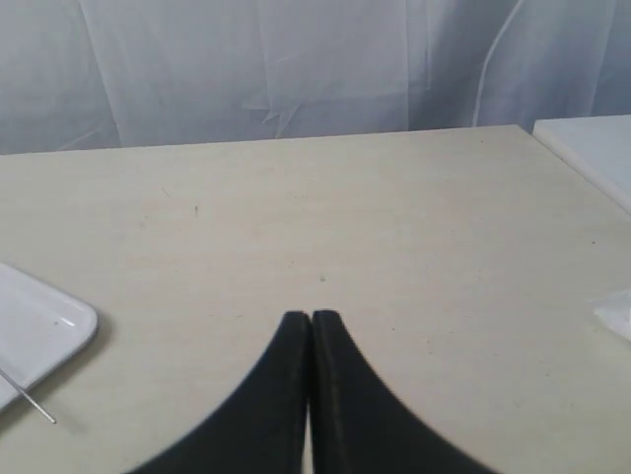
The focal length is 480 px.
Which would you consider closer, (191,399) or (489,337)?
(191,399)

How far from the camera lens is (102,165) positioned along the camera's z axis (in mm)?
625

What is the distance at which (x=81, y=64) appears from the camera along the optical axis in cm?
74.2

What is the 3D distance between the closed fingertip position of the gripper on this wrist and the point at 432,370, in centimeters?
24.0

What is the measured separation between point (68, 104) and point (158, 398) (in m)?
0.614

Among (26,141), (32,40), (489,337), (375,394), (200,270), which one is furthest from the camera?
(26,141)

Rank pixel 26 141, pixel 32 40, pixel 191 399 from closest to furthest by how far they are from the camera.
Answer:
pixel 191 399
pixel 32 40
pixel 26 141

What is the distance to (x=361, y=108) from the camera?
785 millimetres

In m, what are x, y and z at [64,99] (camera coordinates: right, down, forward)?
(-0.392, -0.185, 0.770)

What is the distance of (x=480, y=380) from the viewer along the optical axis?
1.071ft

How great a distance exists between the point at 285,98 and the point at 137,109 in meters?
0.236

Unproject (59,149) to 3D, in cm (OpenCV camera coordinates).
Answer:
(-42.4, -11.2, 81.6)

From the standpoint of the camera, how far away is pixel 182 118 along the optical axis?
0.786 m

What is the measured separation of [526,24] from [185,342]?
2.214ft

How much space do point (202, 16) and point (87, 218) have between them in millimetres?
358

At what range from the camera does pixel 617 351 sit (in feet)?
1.128

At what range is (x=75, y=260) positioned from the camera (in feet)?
1.478

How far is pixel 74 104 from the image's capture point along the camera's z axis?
775 millimetres

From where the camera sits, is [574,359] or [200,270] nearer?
[574,359]

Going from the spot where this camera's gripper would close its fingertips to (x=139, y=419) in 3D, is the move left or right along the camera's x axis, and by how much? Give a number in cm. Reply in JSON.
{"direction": "left", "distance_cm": 10.9}

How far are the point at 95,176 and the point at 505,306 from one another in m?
0.487

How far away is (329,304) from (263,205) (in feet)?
0.571

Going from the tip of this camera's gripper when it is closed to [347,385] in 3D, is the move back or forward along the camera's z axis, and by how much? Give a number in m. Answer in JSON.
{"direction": "back", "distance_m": 0.037}

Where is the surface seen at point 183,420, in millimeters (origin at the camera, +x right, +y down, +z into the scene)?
(-82, 127, 306)

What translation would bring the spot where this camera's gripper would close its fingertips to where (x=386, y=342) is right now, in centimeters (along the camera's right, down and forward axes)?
(5.4, 5.9, 23.6)

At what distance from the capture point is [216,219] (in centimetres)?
50.5

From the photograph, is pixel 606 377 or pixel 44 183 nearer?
pixel 606 377
